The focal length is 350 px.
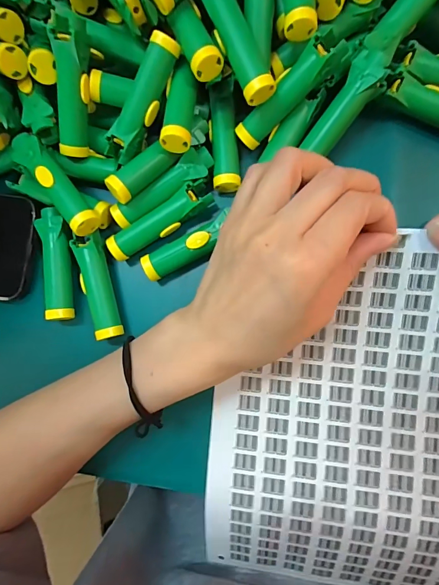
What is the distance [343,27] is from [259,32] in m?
0.06

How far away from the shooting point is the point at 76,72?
0.22 metres

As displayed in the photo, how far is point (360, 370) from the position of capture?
22.9 cm

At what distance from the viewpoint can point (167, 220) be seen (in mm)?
245

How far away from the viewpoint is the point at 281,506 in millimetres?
233

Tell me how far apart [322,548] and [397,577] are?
0.06 meters

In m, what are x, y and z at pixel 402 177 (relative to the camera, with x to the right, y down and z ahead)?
(0.145, -0.091, 0.279)

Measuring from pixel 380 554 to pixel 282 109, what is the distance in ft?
0.98

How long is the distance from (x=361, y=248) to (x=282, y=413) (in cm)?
12.0

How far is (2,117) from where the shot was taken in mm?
226

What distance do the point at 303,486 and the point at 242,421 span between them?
0.06 metres

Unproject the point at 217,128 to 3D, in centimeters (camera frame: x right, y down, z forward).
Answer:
(-0.1, -11.4, 24.6)

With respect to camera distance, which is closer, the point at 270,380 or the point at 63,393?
the point at 63,393

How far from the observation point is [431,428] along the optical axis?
222 mm

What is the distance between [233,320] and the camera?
185 millimetres

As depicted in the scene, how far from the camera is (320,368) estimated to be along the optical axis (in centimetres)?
23.5

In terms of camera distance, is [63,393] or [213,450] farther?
[213,450]

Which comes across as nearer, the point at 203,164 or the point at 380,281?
the point at 380,281

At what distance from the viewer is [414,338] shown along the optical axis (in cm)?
22.0

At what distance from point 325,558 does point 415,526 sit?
0.07 metres

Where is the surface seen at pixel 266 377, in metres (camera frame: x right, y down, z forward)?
(0.032, 0.058, 0.241)
